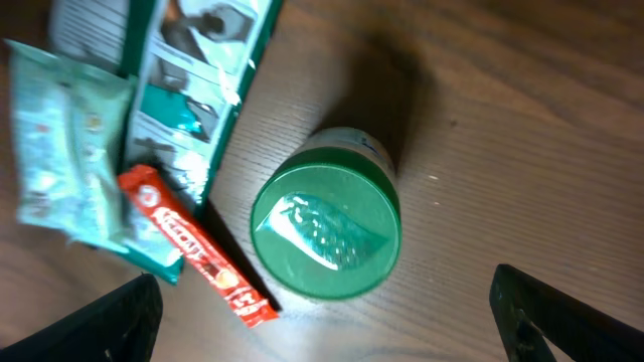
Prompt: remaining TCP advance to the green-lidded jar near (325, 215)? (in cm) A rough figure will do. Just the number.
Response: 5

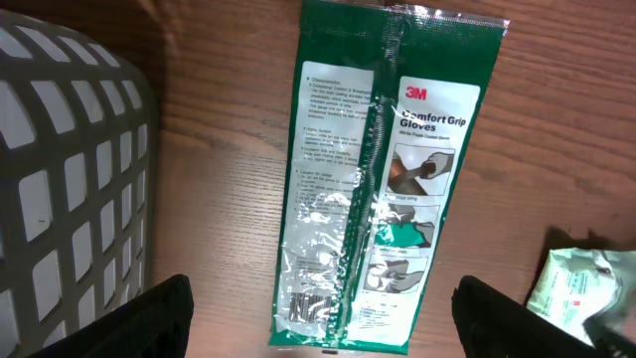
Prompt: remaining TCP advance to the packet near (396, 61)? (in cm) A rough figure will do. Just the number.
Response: 17

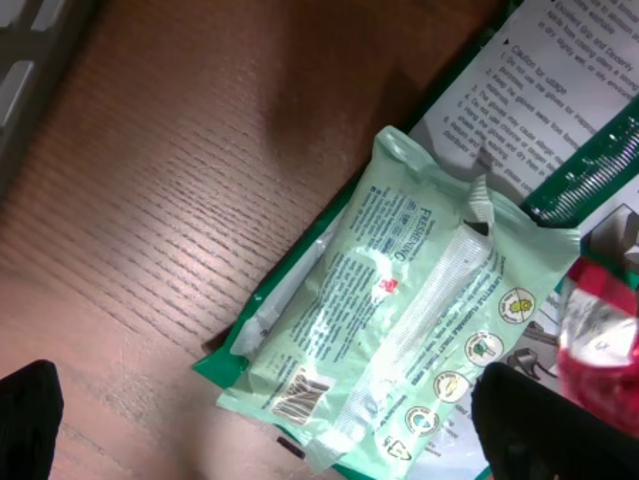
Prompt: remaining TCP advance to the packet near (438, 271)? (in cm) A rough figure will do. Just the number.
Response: 7

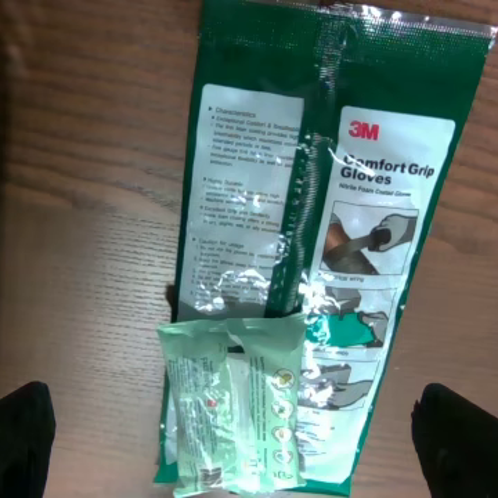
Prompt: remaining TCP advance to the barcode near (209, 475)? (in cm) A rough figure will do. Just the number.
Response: 12

